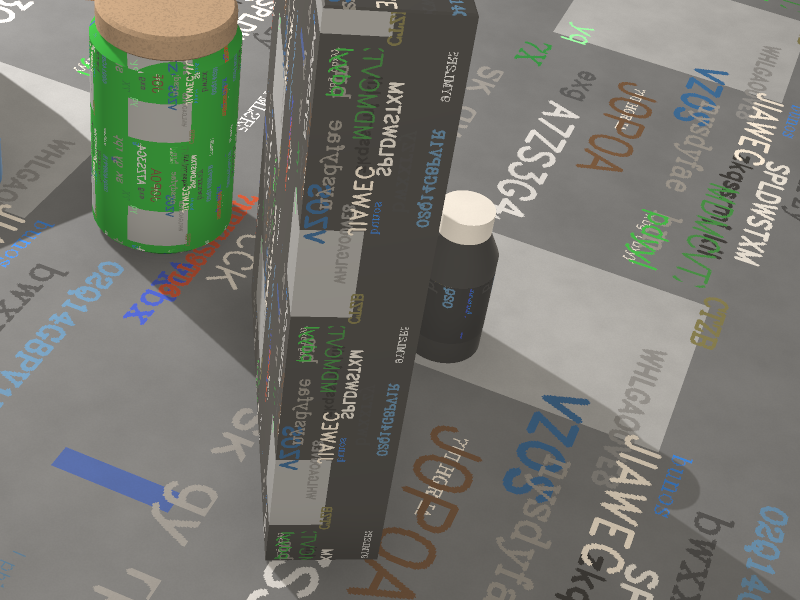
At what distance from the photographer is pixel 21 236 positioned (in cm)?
82.0

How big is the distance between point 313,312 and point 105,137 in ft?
0.866

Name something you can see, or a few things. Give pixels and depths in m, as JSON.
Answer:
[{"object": "jar", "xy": [164, 120], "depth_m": 0.755}, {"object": "box", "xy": [347, 253], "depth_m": 0.546}]

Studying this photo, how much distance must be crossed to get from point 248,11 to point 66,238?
0.291 metres

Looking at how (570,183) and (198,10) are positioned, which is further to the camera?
(570,183)

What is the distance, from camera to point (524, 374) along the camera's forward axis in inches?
31.01

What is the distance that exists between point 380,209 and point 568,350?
0.299 m

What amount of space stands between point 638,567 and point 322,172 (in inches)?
11.42

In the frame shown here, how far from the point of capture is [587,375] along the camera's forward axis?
2.604 ft

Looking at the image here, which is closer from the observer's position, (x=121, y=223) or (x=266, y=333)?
(x=266, y=333)

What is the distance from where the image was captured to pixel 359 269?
0.553m

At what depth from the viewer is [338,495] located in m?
0.642

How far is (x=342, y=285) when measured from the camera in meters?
0.557

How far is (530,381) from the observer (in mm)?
784

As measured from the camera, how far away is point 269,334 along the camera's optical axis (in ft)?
2.201

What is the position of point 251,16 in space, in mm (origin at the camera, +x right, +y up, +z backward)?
(-109, 208, -1035)

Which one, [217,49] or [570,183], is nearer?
[217,49]

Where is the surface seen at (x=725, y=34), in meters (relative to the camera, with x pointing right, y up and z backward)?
(0.255, 0.208, -1.106)
